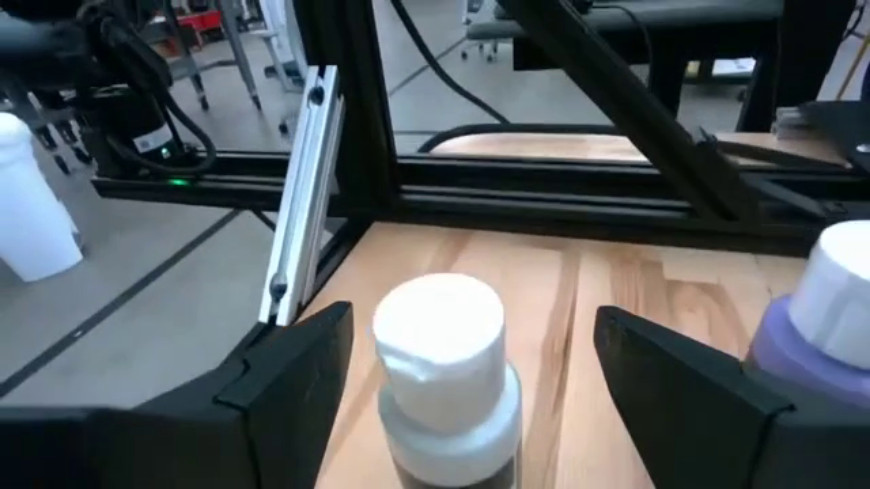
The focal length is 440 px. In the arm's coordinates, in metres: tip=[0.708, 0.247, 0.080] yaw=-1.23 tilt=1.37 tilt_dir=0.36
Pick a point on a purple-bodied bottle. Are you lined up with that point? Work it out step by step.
Purple-bodied bottle: at (832, 319)
Going straight down, the gripper lands at: (478, 322)
Gap right in the picture ≈ 0.075 m
Gap up in the picture ≈ -0.012 m
Picture right, in the arm's axes = (cos(yaw), sin(yaw)) = (cos(-1.23), sin(-1.23)) = (0.334, -0.942)
Picture up, in the arm's axes = (-sin(yaw), cos(yaw)) = (0.942, 0.334)
Move = gap right * picture right + gap up * picture up = 0.075 * (0.334, -0.942) + (-0.012) * (0.942, 0.334) = (0.014, -0.075) m
Target = tip + move = (0.708, 0.247) + (0.014, -0.075) = (0.722, 0.172) m
Distance to move = sqrt(0.014^2 + (-0.075)^2) = 0.076 m
Lined up (within 0.02 m)? 0.076 >= 0.02, so no
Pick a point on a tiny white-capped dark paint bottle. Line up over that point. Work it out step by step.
Tiny white-capped dark paint bottle: at (442, 341)
Going straight down, the gripper lands at: (478, 322)
Gap right in the picture ≈ -0.008 m
Gap up in the picture ≈ -0.022 m
Picture right, in the arm's axes = (cos(yaw), sin(yaw)) = (cos(-1.23), sin(-1.23)) = (0.334, -0.942)
Picture up, in the arm's axes = (-sin(yaw), cos(yaw)) = (0.942, 0.334)
Move = gap right * picture right + gap up * picture up = -0.008 * (0.334, -0.942) + (-0.022) * (0.942, 0.334) = (-0.023, 0.000) m
Target = tip + move = (0.708, 0.247) + (-0.023, 0.000) = (0.685, 0.247) m
Distance to move = sqrt((-0.023)^2 + 0.000^2) = 0.023 m
Lined up before the move (within 0.02 m)? 0.023 >= 0.02, so no
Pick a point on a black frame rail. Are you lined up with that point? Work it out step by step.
Black frame rail: at (409, 184)
Going straight down, the gripper lands at: (478, 322)
Gap right in the picture ≈ -0.038 m
Gap up in the picture ≈ 0.233 m
Picture right, in the arm's axes = (cos(yaw), sin(yaw)) = (cos(-1.23), sin(-1.23)) = (0.334, -0.942)
Picture up, in the arm's axes = (-sin(yaw), cos(yaw)) = (0.942, 0.334)
Move = gap right * picture right + gap up * picture up = -0.038 * (0.334, -0.942) + 0.233 * (0.942, 0.334) = (0.207, 0.114) m
Target = tip + move = (0.708, 0.247) + (0.207, 0.114) = (0.915, 0.361) m
Distance to move = sqrt(0.207^2 + 0.114^2) = 0.236 m
Lined up (within 0.02 m)? 0.236 >= 0.02, so no
